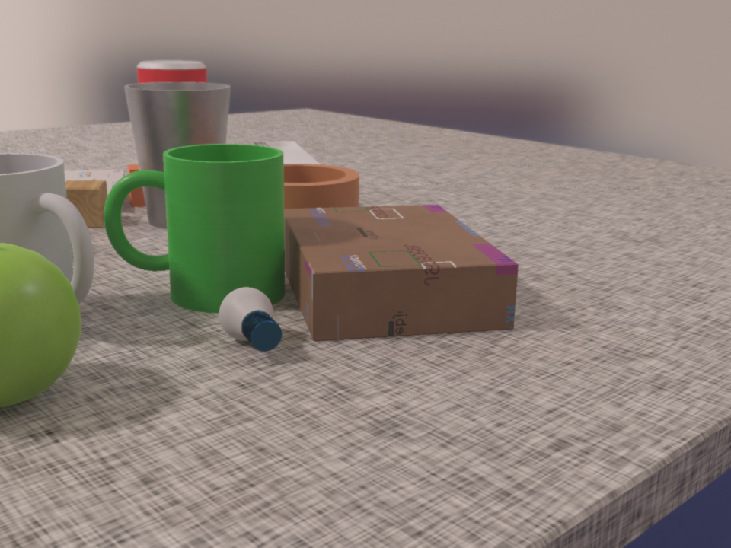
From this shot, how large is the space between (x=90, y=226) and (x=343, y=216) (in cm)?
23.7

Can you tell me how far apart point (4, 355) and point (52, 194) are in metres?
0.117

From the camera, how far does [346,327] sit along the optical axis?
0.456m

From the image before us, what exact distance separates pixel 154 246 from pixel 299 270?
0.183 metres

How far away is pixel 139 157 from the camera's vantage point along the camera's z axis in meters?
0.676

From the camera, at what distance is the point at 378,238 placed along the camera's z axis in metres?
0.513

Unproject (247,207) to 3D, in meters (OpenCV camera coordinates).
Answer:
(-0.068, -0.038, 0.482)

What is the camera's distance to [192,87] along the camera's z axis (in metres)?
0.717

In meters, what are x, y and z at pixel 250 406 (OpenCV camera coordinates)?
(-0.052, 0.060, 0.379)

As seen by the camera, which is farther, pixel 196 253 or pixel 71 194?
pixel 71 194

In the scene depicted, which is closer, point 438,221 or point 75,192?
point 438,221

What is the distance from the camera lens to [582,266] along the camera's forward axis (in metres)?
0.604

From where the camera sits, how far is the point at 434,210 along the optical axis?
0.590 m

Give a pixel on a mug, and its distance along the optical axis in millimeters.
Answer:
(212, 222), 480 millimeters

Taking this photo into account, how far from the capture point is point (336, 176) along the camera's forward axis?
692 mm

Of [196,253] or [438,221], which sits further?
[438,221]

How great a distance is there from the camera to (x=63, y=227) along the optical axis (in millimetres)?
461

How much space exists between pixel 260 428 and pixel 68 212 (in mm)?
156
